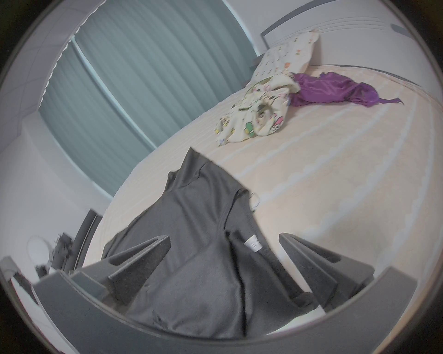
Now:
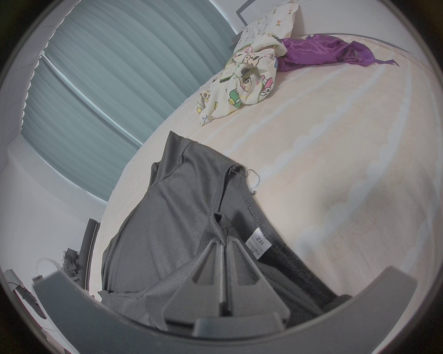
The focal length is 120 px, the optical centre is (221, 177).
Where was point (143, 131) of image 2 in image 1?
[156, 133]
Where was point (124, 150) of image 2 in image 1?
[136, 149]
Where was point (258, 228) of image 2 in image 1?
[254, 235]
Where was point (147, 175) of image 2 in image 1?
[161, 179]
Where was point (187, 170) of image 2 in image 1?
[202, 184]
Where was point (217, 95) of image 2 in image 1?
[235, 122]
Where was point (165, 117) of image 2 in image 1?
[181, 125]
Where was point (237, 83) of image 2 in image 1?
[254, 116]
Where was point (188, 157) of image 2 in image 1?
[204, 174]
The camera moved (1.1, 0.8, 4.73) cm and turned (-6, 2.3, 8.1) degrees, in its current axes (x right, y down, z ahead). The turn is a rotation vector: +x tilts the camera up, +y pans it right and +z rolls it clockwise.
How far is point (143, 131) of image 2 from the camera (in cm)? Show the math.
In image 1: (156, 133)
Lens distortion: too large to triangulate
Depth ~ 131.3 cm
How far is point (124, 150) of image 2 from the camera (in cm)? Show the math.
In image 1: (136, 149)
Lens distortion: too large to triangulate
Depth ~ 137.4 cm
